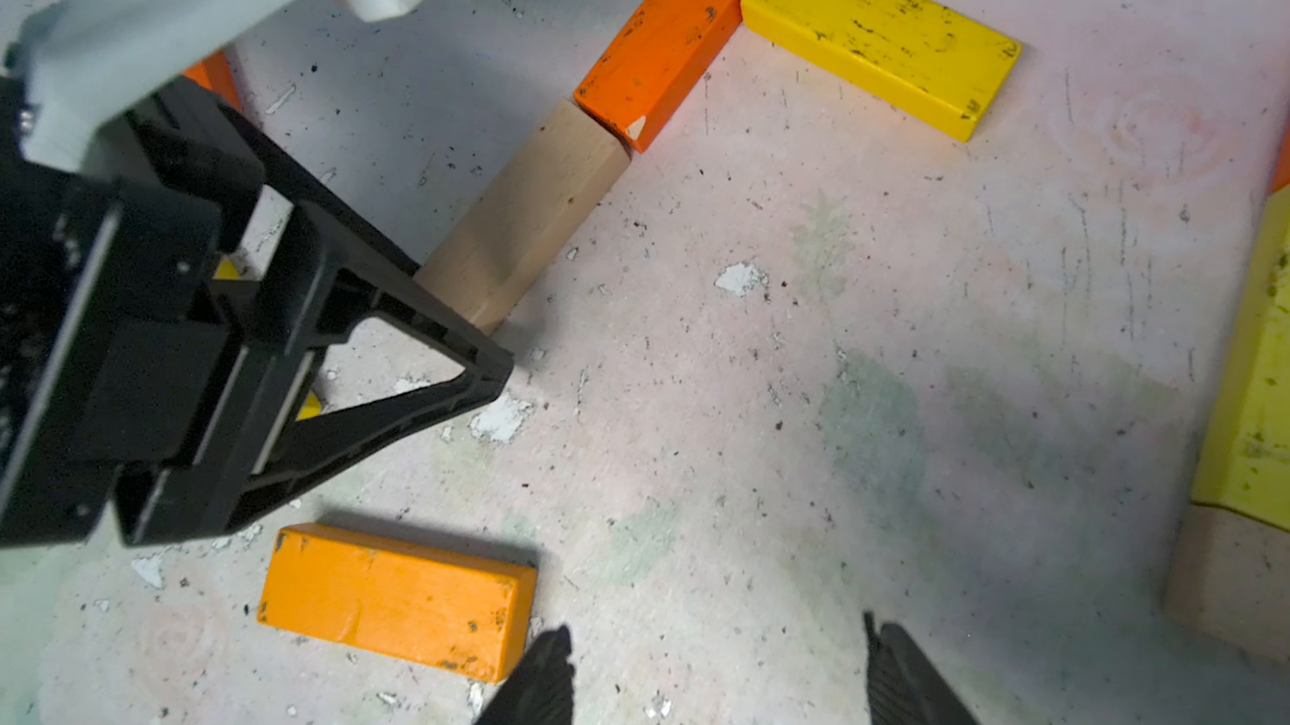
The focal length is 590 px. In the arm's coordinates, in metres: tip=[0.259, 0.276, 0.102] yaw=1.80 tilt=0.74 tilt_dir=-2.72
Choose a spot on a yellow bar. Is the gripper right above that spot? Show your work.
Yellow bar: at (880, 32)
Where the gripper would land: (761, 575)
Gap right in the image ≈ 0.044 m
Gap up in the image ≈ 0.159 m
Image right, in the arm's axes = (cos(yaw), sin(yaw)) = (cos(1.80), sin(1.80)) = (-0.227, 0.974)
Image up, in the arm's axes = (-sin(yaw), cos(yaw)) = (-0.974, -0.227)
Move = gap right · image right + gap up · image up = 0.044 · (-0.227, 0.974) + 0.159 · (-0.974, -0.227) = (-0.165, 0.007) m
New position = tip + move = (0.259, 0.276) + (-0.165, 0.007) = (0.094, 0.283) m
Length of the move = √((-0.165)² + 0.007²) = 0.165 m
Lined up (within 0.02 m)? 0.165 ≥ 0.02, so no
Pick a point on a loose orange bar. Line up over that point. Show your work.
Loose orange bar: at (399, 600)
Where the gripper would land: (761, 575)
Gap right in the image ≈ -0.113 m
Gap up in the image ≈ -0.009 m
Image right, in the arm's axes = (cos(yaw), sin(yaw)) = (cos(1.80), sin(1.80)) = (-0.227, 0.974)
Image up, in the arm's axes = (-sin(yaw), cos(yaw)) = (-0.974, -0.227)
Move = gap right · image right + gap up · image up = -0.113 · (-0.227, 0.974) + (-0.009) · (-0.974, -0.227) = (0.034, -0.108) m
New position = tip + move = (0.259, 0.276) + (0.034, -0.108) = (0.293, 0.168) m
Length of the move = √(0.034² + (-0.108)²) = 0.113 m
Lined up already (within 0.02 m)? 0.113 ≥ 0.02, so no
